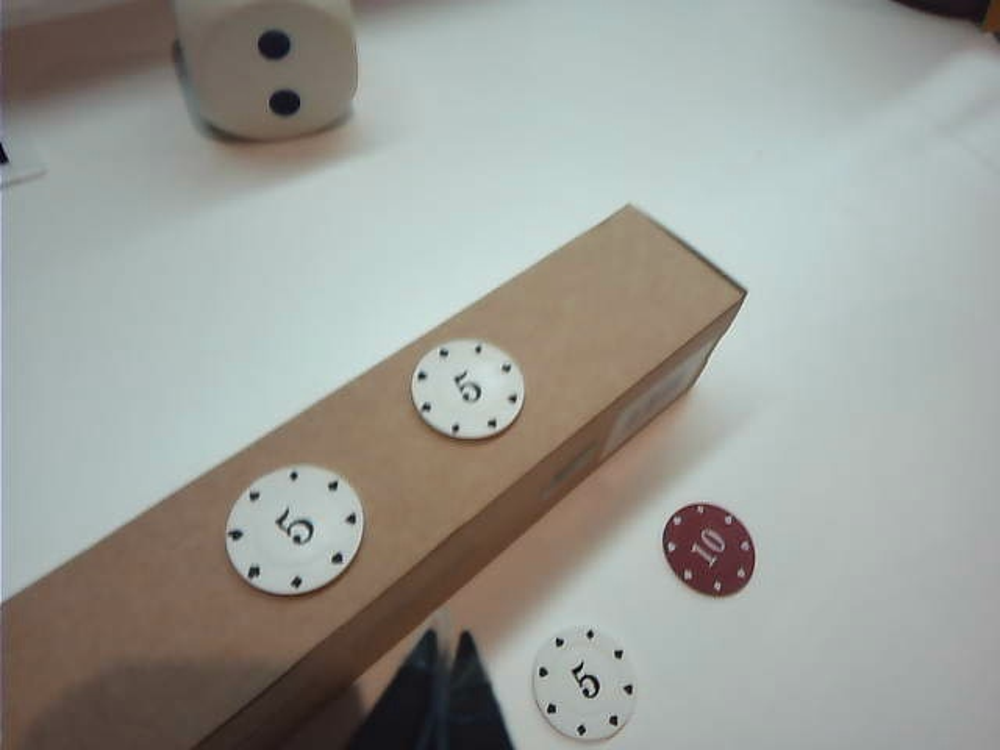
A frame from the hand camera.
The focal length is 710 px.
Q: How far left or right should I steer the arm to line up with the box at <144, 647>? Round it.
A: Around 9 centimetres left.
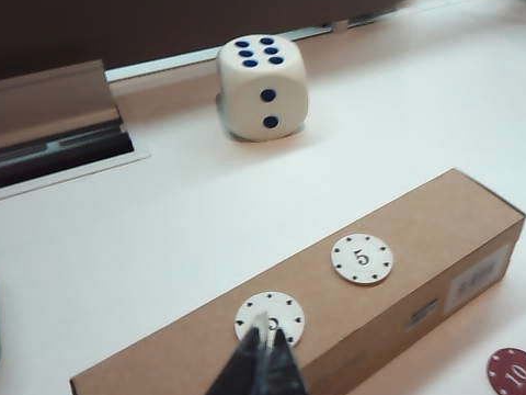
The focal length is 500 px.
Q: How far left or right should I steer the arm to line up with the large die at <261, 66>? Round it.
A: Around 4 centimetres left.
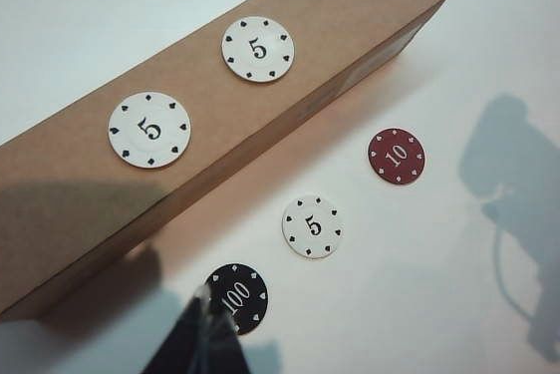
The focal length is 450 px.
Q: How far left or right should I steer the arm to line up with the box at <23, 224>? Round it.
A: Around 9 centimetres left.
